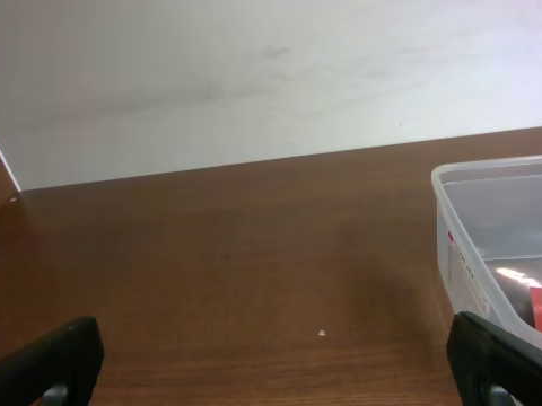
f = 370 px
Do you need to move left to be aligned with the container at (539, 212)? nope
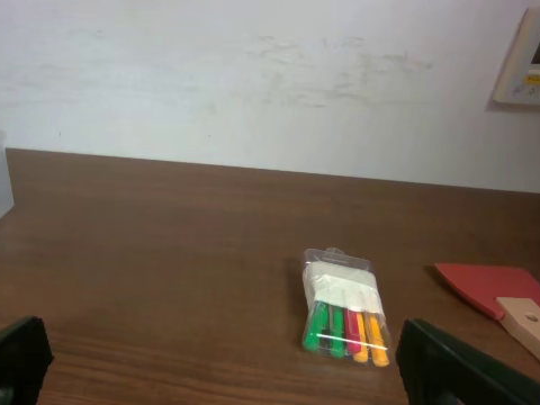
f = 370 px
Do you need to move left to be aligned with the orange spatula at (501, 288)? nope
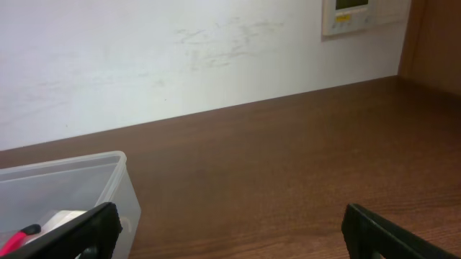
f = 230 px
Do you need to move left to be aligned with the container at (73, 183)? yep
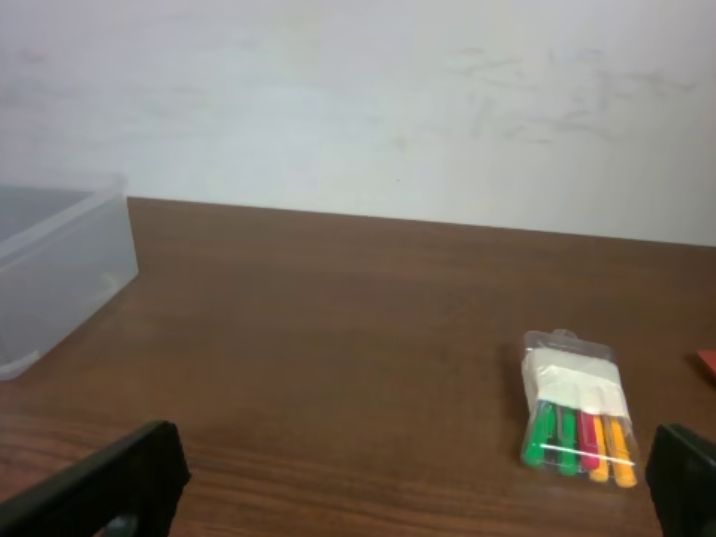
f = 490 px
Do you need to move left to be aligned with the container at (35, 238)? yep
